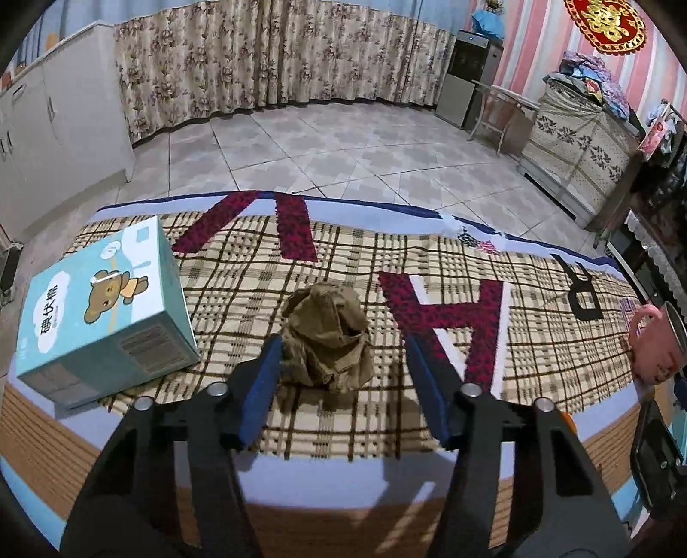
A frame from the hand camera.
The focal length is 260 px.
- So how far is point (146, 392) from the crumpled brown paper wad seen at (328, 337)? Give it in cm. No need to be exact. Return JSON.
- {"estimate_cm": 10}
- So how far is point (299, 498) from point (333, 445)? Give it in cm. No need to be exact. Return JSON.
- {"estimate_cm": 3}
- So how far is point (187, 89) from point (290, 442)? Give it in cm. No need to be exact. Return JSON.
- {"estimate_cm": 202}
- So how far is point (380, 357) from point (189, 328)? Give it in cm. No need to be exact. Return JSON.
- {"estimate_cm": 10}
